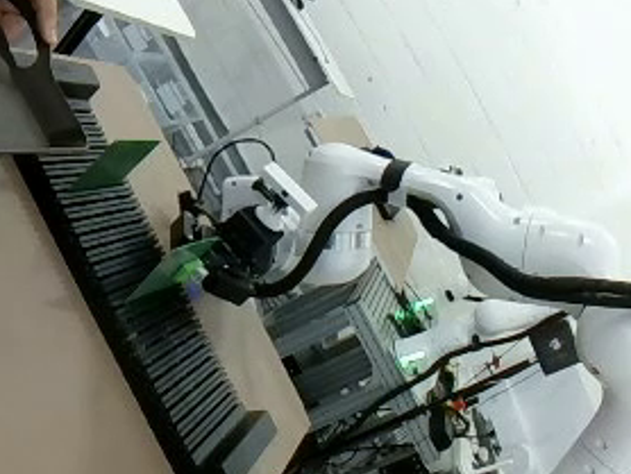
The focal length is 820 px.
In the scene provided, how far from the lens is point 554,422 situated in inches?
121.66

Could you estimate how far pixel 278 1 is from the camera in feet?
9.36

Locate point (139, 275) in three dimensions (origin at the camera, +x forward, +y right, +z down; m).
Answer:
(0.874, -0.189, 0.041)

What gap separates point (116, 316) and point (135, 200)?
0.723 ft

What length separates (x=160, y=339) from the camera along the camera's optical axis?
33.41 inches

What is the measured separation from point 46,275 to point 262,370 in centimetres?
47.2

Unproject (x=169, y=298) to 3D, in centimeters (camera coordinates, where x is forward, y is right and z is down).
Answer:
(91.7, -16.4, 6.9)

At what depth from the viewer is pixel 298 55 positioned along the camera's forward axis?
289.2 centimetres

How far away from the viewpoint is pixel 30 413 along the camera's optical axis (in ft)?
2.00

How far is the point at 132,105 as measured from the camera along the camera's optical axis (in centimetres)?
114.7

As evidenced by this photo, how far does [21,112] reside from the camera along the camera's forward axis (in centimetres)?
68.5

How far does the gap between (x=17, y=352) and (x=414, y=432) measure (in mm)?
1707

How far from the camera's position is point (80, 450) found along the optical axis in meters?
0.65

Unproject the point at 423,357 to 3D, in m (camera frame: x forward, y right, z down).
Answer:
(2.444, 0.329, 0.354)

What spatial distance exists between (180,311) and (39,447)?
0.35m

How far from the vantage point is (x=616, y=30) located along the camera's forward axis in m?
3.05
